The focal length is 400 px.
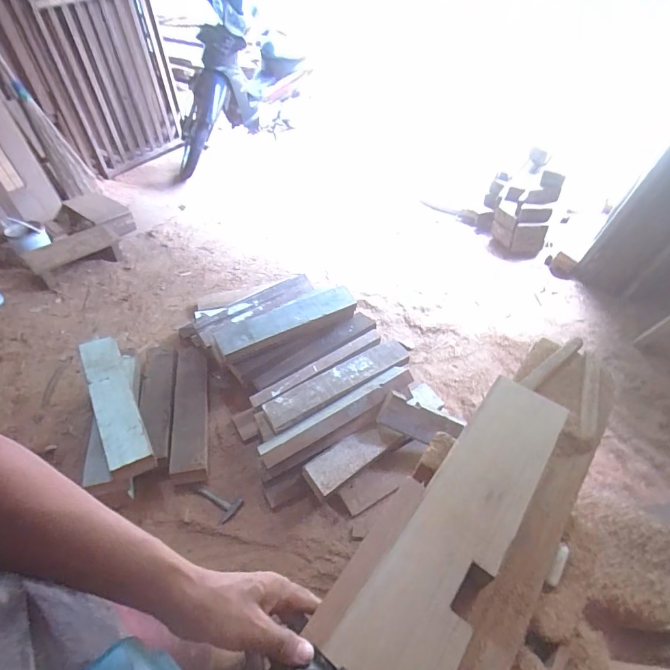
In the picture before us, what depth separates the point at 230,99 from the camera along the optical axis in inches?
92.82

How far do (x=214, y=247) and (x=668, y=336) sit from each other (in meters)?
2.077

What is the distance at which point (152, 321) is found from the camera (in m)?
1.747

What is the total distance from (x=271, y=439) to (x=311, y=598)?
0.835 m

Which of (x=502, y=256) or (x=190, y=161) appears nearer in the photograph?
(x=502, y=256)

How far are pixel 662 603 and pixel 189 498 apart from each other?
1.200m

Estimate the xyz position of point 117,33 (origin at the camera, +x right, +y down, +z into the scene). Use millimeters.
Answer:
(-1197, -1661, 2192)

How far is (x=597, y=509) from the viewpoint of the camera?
1060 millimetres

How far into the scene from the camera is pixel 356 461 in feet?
3.996

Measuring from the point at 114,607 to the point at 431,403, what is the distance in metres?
1.045

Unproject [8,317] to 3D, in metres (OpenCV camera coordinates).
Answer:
(-1.386, -0.074, 1.688)

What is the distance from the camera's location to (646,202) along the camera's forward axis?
5.466 ft

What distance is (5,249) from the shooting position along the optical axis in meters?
1.904

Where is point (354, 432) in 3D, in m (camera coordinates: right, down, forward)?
(0.062, 0.309, 1.259)

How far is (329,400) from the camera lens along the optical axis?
1.304 meters

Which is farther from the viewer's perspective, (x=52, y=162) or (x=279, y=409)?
(x=52, y=162)

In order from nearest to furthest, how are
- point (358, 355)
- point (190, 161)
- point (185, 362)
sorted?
point (358, 355)
point (185, 362)
point (190, 161)

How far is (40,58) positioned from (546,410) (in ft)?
8.723

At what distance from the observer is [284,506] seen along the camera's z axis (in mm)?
1228

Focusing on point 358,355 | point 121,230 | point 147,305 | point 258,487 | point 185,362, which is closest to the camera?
point 258,487

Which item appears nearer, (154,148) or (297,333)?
(297,333)

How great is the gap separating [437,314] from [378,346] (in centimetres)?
50.5

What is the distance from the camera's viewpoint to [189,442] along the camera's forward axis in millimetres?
1285
